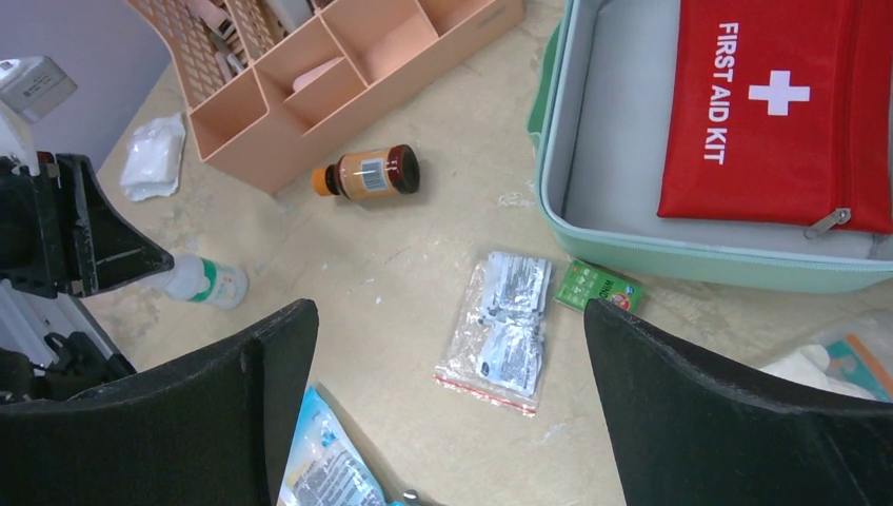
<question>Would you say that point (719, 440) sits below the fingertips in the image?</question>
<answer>yes</answer>
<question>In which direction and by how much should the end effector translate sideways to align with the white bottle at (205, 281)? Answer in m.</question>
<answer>left: 0.234m</answer>
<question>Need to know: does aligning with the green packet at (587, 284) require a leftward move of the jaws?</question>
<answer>no</answer>
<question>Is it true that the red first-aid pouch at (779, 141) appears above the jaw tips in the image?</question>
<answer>yes</answer>
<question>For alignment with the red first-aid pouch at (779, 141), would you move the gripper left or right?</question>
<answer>right</answer>
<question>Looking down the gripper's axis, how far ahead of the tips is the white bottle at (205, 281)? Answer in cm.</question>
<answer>17.1cm</answer>
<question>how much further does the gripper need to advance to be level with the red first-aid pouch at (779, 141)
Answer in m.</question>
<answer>0.173m</answer>
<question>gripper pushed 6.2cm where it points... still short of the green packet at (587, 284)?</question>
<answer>yes</answer>
